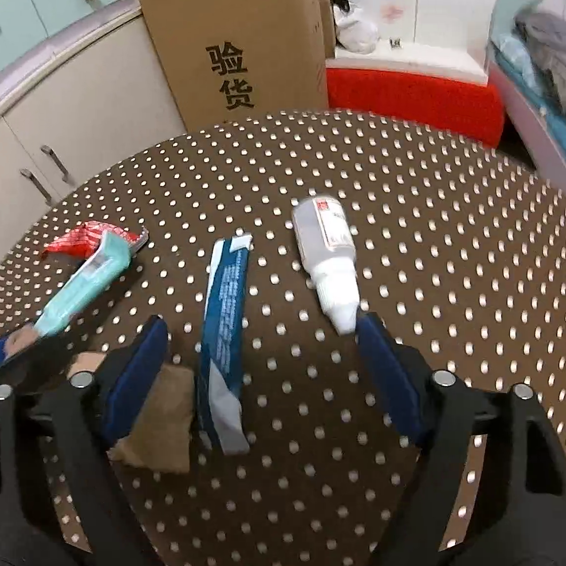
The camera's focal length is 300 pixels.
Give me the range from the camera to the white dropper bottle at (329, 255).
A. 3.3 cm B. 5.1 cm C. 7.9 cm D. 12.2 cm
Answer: D. 12.2 cm
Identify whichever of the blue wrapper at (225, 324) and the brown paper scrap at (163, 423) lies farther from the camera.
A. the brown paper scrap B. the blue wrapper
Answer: B. the blue wrapper
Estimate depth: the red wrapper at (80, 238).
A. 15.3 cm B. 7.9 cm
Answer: A. 15.3 cm
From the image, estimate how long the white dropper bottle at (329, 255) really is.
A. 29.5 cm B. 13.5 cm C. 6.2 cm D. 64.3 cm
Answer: C. 6.2 cm
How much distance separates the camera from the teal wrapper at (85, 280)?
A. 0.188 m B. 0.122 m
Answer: B. 0.122 m
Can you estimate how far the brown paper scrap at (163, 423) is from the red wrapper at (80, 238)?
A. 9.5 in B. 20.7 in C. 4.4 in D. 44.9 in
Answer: C. 4.4 in
